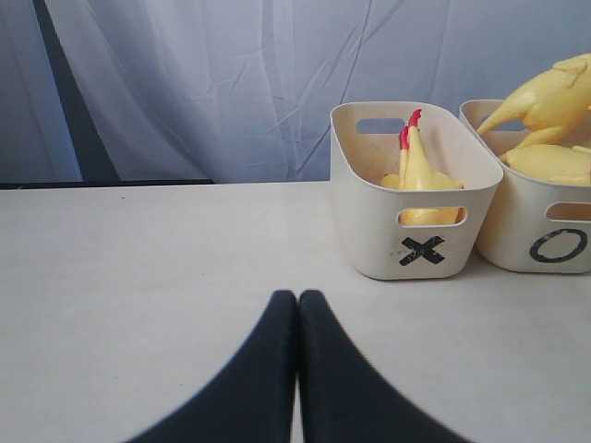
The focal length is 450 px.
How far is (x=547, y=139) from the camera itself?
612 mm

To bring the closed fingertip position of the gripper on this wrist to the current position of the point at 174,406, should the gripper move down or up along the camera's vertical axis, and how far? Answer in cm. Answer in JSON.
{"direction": "down", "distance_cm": 15.9}

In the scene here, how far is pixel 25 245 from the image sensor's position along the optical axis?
1.987ft

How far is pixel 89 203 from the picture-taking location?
0.69 m

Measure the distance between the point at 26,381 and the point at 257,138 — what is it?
22.29 inches

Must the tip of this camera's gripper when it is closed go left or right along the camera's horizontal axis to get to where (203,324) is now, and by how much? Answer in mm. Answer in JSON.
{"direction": "left", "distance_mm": 102}

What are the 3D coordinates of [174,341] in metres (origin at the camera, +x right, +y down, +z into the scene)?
(-0.128, 0.149, 0.486)

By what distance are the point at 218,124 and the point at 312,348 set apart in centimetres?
82.0

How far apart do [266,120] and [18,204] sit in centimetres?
42.9

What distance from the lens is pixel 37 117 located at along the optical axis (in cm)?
102.8

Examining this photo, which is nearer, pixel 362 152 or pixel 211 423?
pixel 211 423

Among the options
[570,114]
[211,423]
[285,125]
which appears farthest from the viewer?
[285,125]

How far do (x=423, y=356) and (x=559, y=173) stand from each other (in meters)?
0.27

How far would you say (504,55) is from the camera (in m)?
0.81

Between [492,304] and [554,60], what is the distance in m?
0.52

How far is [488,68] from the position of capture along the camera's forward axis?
82.1 cm

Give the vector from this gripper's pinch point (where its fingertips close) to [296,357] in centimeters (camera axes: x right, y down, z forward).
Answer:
(-0.1, 0.0, -2.7)

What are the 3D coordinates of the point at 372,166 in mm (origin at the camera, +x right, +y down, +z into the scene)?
(126, -56, 732)

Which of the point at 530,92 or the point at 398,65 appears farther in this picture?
the point at 398,65

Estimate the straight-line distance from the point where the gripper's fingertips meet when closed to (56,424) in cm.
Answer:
39.6

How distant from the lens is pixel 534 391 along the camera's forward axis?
451mm

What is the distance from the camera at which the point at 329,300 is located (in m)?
0.54

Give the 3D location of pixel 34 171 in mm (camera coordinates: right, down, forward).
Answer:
(-629, -73, 1112)

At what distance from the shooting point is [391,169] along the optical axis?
2.406 feet

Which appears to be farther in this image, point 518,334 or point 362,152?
point 362,152

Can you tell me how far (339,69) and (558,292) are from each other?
48.2cm

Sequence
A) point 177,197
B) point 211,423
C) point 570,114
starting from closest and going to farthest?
point 211,423, point 570,114, point 177,197
